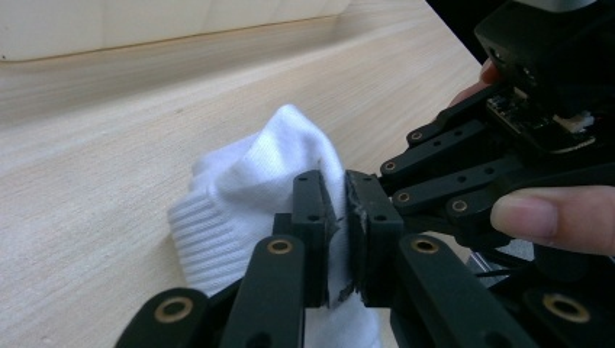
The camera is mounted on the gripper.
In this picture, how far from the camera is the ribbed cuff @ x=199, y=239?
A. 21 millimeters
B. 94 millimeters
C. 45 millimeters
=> B
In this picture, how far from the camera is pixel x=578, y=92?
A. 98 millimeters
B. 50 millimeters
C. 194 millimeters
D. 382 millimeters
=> A
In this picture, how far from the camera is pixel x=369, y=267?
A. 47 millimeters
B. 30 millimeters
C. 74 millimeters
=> C
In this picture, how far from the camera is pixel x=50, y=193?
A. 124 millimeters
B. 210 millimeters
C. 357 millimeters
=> A
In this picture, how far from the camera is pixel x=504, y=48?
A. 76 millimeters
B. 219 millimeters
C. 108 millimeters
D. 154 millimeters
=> C
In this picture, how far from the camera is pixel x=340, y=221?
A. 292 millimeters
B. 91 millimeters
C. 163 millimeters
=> B
